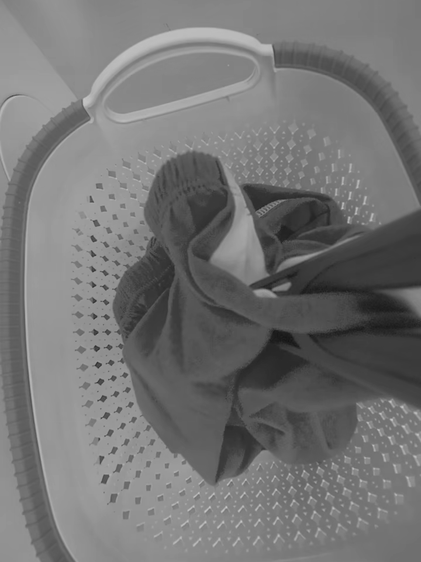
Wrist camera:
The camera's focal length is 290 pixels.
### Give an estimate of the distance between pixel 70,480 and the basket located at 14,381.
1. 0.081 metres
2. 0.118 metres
1.

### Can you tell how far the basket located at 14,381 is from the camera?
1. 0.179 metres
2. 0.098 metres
1.

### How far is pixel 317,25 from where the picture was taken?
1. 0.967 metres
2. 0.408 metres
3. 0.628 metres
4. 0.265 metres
2.

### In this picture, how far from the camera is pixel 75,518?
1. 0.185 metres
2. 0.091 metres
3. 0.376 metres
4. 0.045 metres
1.

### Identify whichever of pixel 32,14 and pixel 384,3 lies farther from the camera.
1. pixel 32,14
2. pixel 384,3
1.

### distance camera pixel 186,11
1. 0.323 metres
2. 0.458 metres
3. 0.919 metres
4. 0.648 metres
2.

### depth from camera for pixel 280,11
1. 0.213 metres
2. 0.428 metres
2.

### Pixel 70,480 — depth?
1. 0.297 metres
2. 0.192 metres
2.

